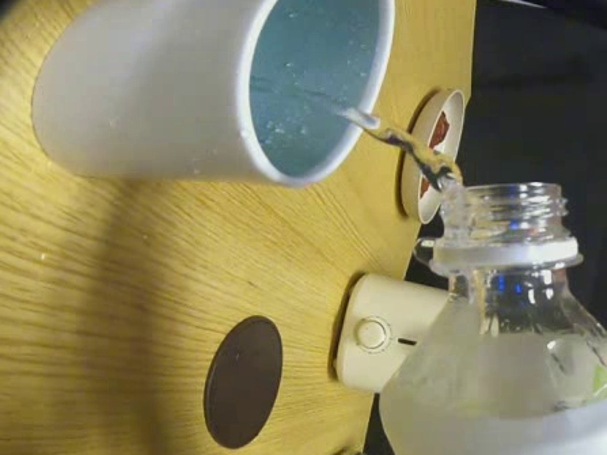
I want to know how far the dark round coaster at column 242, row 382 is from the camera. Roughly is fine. Roughly 28 cm.
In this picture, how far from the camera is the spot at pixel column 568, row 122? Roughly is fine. The camera is 71 cm from the spot at pixel column 568, row 122.
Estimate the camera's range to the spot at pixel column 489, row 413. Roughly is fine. It's roughly 6 cm from the lens.
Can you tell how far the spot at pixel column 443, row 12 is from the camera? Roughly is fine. It's roughly 45 cm from the lens.
